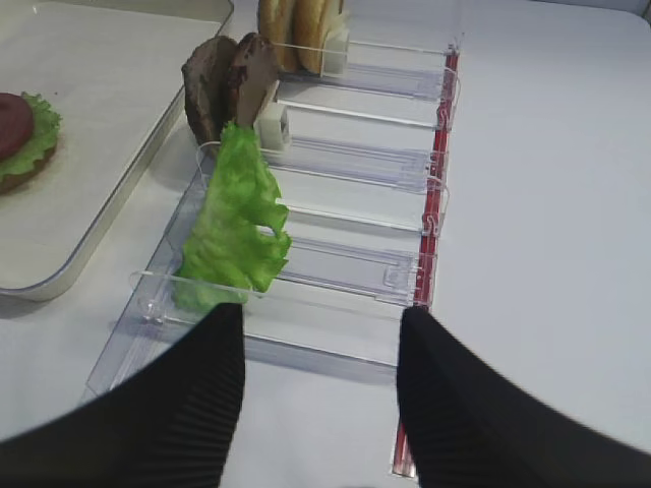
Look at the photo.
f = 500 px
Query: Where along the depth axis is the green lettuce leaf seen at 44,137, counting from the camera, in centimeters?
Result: ~38.5 cm
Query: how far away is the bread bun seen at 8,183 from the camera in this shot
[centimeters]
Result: ~37.0 cm
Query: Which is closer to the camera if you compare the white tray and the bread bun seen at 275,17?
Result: the bread bun
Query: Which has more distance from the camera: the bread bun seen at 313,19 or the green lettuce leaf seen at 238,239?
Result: the bread bun
